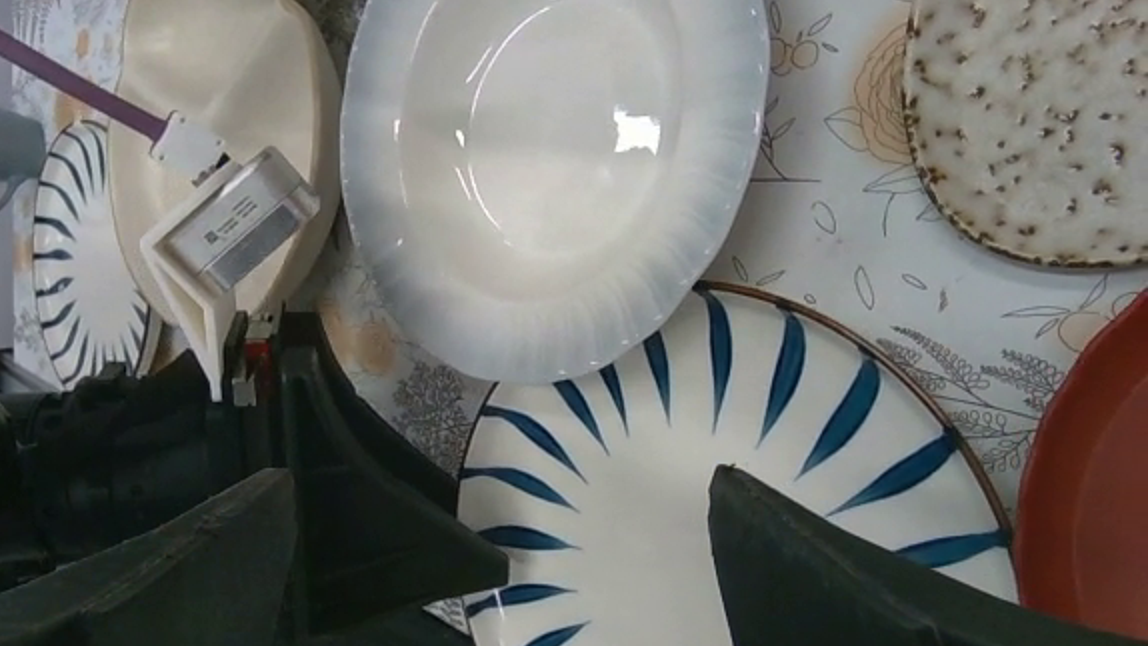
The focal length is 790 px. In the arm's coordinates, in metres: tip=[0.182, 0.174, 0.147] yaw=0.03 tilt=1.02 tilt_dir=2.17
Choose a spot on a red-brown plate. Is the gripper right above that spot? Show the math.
Red-brown plate: at (1099, 477)
Spot straight below the gripper: (782, 423)
Offset right in the image ≈ 0.082 m
Offset up in the image ≈ -0.006 m
Image right, in the arm's axes = (cos(yaw), sin(yaw)) = (cos(0.03), sin(0.03)) = (1.000, 0.030)
Image up, in the arm's axes = (-sin(yaw), cos(yaw)) = (-0.030, 1.000)
Move = offset right × image right + offset up × image up = 0.082 × (1.000, 0.030) + (-0.006) × (-0.030, 1.000) = (0.082, -0.004) m
New position = tip + move = (0.182, 0.174) + (0.082, -0.004) = (0.264, 0.170) m
Distance to move = √(0.082² + (-0.004)²) = 0.082 m
Lined up (within 0.02 m)? 0.082 ≥ 0.02, so no
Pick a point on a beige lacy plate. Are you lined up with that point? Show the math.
Beige lacy plate: at (1039, 77)
Spot straight below the gripper: (782, 423)
Offset right in the image ≈ 0.066 m
Offset up in the image ≈ 0.093 m
Image right, in the arm's axes = (cos(yaw), sin(yaw)) = (cos(0.03), sin(0.03)) = (1.000, 0.030)
Image up, in the arm's axes = (-sin(yaw), cos(yaw)) = (-0.030, 1.000)
Move = offset right × image right + offset up × image up = 0.066 × (1.000, 0.030) + 0.093 × (-0.030, 1.000) = (0.063, 0.095) m
New position = tip + move = (0.182, 0.174) + (0.063, 0.095) = (0.245, 0.269) m
Distance to move = √(0.063² + 0.095²) = 0.114 m
Lined up (within 0.02 m)? 0.114 ≥ 0.02, so no
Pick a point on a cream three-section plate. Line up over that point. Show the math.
Cream three-section plate: at (219, 77)
Spot straight below the gripper: (782, 423)
Offset right in the image ≈ -0.300 m
Offset up in the image ≈ 0.164 m
Image right, in the arm's axes = (cos(yaw), sin(yaw)) = (cos(0.03), sin(0.03)) = (1.000, 0.030)
Image up, in the arm's axes = (-sin(yaw), cos(yaw)) = (-0.030, 1.000)
Move = offset right × image right + offset up × image up = -0.300 × (1.000, 0.030) + 0.164 × (-0.030, 1.000) = (-0.305, 0.155) m
New position = tip + move = (0.182, 0.174) + (-0.305, 0.155) = (-0.123, 0.329) m
Distance to move = √((-0.305)² + 0.155²) = 0.342 m
Lined up to begin with (within 0.02 m)? 0.342 ≥ 0.02, so no
